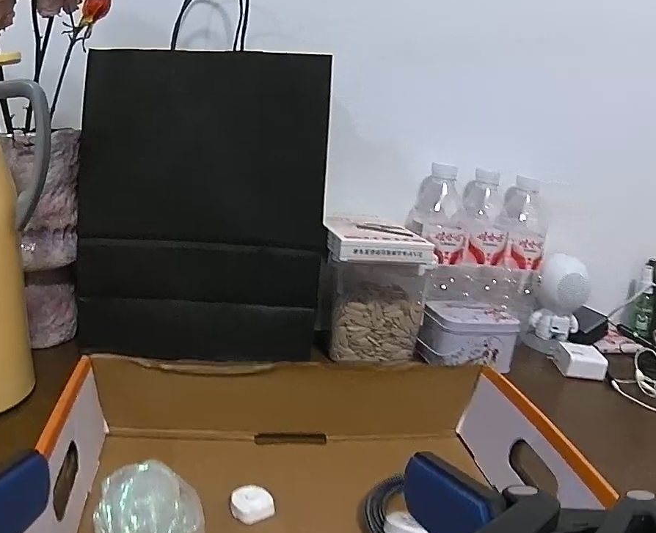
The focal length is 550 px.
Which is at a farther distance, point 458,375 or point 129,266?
point 129,266

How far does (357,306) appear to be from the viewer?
58.2 cm

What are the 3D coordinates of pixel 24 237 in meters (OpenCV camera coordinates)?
(-0.304, -0.036, 0.492)

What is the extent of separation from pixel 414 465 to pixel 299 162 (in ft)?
1.430

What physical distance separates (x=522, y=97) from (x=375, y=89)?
0.209 meters

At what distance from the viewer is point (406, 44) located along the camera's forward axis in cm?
64.6

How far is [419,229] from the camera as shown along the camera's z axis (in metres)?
0.670

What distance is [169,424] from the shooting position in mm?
405

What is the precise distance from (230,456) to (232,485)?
0.037 meters

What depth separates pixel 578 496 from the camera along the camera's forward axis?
29.8 cm

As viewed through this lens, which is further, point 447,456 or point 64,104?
point 64,104

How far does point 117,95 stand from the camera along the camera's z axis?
0.502 metres

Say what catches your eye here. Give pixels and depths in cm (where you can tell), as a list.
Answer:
- seed jar (374, 303): 58.5 cm
- black paper bag (201, 201): 53.7 cm
- open cardboard box (287, 398): 41.9 cm
- tin (469, 336): 59.8 cm
- white puck (396, 523)
- small white case (251, 505): 32.8 cm

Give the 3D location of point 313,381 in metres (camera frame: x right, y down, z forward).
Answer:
(-0.010, 0.089, 0.420)

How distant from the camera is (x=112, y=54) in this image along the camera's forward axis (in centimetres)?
49.4

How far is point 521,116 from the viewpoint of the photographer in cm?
69.3

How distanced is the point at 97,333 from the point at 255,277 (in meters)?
0.182

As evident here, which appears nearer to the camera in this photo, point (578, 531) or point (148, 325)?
point (578, 531)
